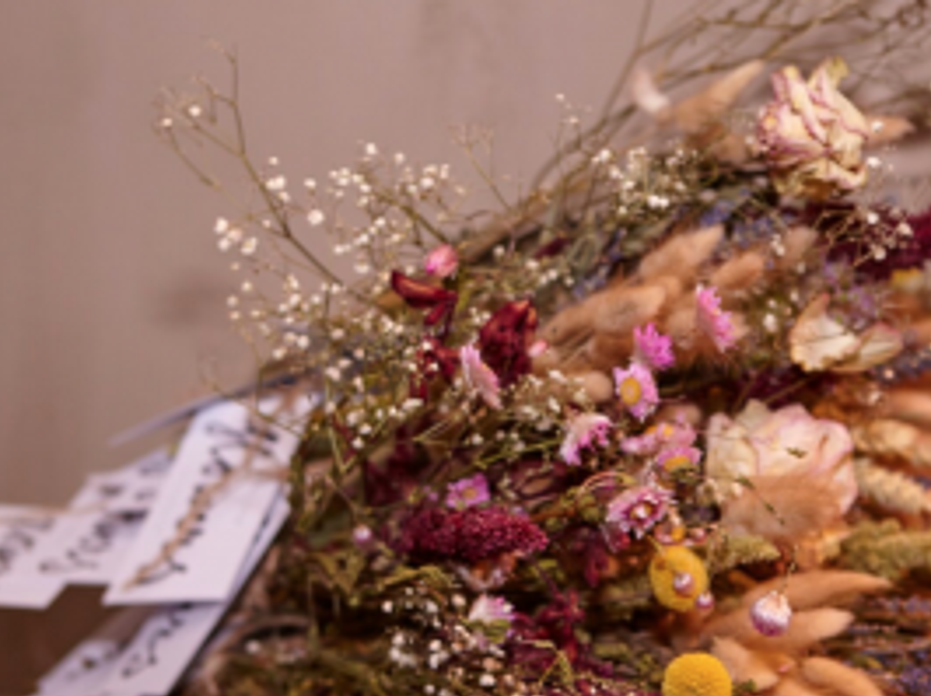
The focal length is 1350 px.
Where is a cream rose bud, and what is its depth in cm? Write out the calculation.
Location: (778, 449)
Opposite edges: (708, 438), (852, 463)
Apparent span = √((852 - 708)² + (463 - 438)²) = 146 px
Physical span ≈ 4.3 cm
Distance = focal length · physical span / apparent span = 1350 · 4.3 / 146 = 39.8 cm
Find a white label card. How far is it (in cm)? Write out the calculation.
Location: (211, 501)
Opposite edges: (145, 603), (285, 393)
Apparent span = √((285 - 145)² + (603 - 393)²) = 252 px
Physical span ≈ 8.8 cm
Distance = focal length · physical span / apparent span = 1350 · 8.8 / 252 = 47.1 cm
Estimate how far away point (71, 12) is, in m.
0.526
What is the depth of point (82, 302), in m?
0.545
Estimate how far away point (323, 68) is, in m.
0.509
